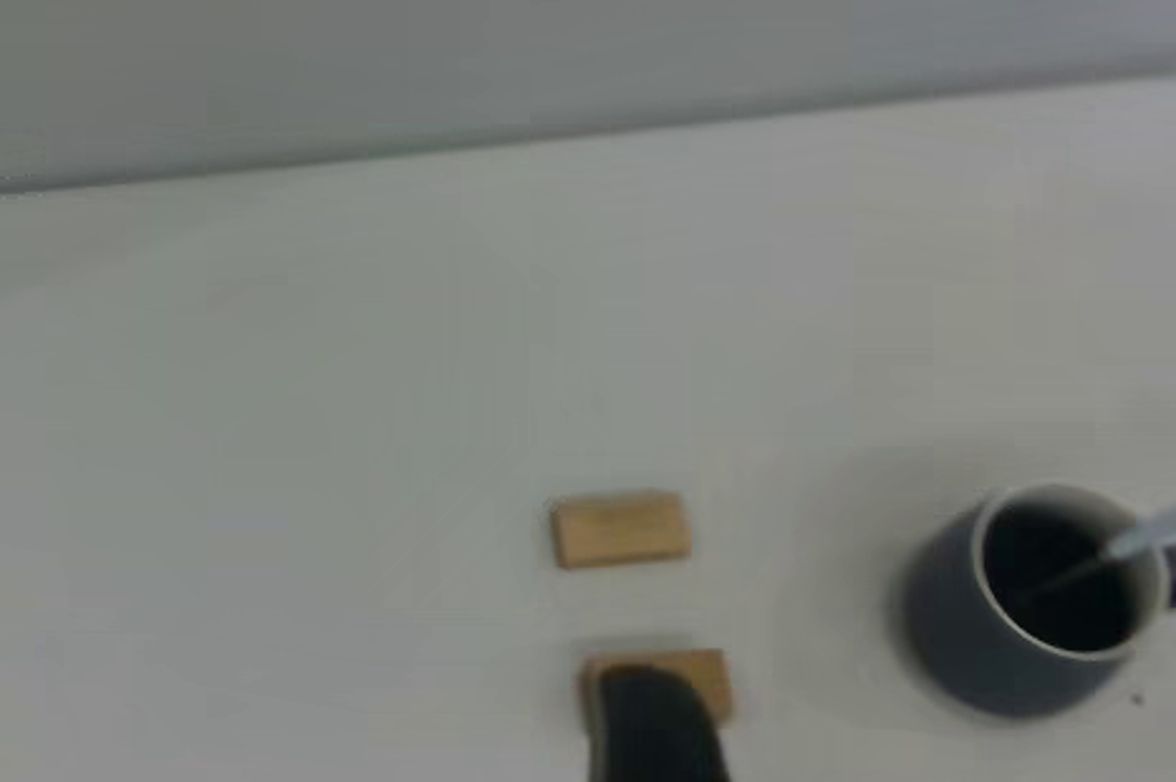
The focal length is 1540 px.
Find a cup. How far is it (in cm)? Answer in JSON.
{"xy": [1020, 644], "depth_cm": 64.1}
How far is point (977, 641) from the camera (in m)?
0.67
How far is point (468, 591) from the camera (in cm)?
73.5
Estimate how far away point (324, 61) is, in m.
0.78
